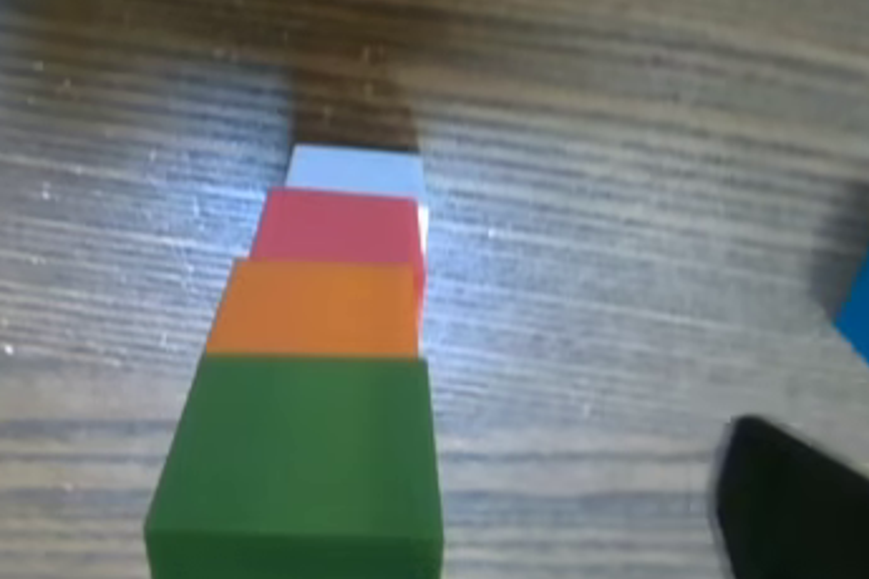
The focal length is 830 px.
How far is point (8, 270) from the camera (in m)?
0.18
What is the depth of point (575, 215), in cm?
17.0
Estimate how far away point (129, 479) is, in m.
0.20
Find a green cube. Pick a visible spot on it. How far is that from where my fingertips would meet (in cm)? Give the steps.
Where the fingertips would meet: at (326, 453), depth ≈ 9.9 cm
Green cube: at (295, 529), depth ≈ 7.4 cm
Forward = object depth - fingertip depth = 7.4 - 9.9 = -2.5 cm
Right of the fingertips ≈ -0.3 cm
Down from the fingertips ≈ -0.1 cm
Straight-line distance = √(forward² + right² + down²) = √((-2.5)² + (-0.3)² + (-0.1)²) = 2.5 cm
